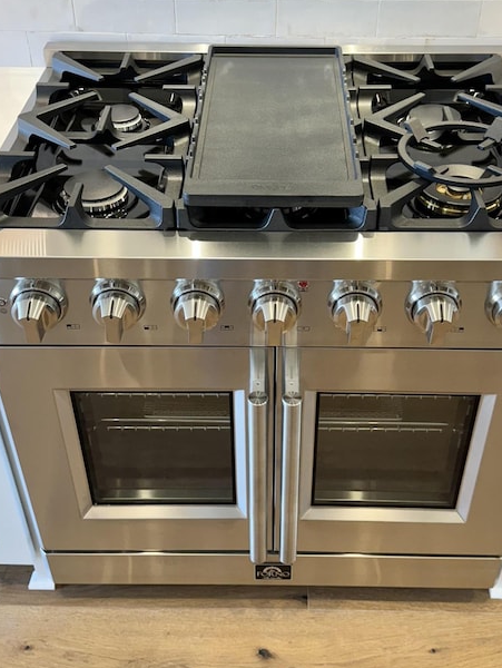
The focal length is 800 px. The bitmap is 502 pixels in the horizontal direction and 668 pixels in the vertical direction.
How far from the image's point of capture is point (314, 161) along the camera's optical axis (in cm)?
125

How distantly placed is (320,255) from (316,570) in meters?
0.81

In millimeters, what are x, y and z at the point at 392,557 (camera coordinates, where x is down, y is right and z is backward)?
(456, 290, -1661)

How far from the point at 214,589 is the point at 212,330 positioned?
0.79 metres

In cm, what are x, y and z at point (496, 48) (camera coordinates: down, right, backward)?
(-60, 51, -164)

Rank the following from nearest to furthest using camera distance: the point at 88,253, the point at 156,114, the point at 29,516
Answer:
the point at 88,253 → the point at 156,114 → the point at 29,516

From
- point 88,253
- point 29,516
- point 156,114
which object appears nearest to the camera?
point 88,253

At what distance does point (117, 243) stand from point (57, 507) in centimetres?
63

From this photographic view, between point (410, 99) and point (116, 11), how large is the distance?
0.65 meters

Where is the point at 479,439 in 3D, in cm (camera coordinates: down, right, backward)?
(19, 41, -143)

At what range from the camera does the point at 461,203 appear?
4.09 ft

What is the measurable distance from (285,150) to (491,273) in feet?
1.24

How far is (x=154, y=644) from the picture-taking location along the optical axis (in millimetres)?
1725

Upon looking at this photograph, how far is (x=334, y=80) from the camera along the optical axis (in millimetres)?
1494

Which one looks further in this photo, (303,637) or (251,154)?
(303,637)

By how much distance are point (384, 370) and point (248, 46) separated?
2.47 ft

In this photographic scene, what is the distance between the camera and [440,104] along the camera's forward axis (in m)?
1.50

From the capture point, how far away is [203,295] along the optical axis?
1194 millimetres

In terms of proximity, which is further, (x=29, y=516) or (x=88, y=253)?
(x=29, y=516)

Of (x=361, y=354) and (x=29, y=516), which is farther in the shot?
(x=29, y=516)

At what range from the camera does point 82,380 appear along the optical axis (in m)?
1.35

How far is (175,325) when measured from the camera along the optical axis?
127 centimetres

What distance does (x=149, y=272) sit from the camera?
3.85 ft
